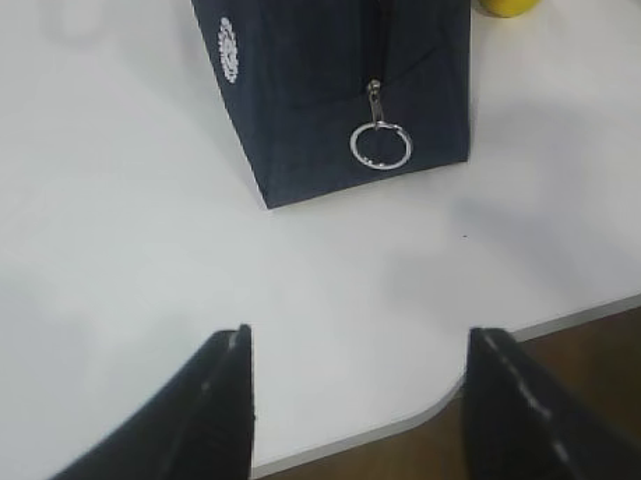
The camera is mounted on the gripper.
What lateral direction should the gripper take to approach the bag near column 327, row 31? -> left
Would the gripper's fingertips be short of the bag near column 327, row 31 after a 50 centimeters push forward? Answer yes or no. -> no
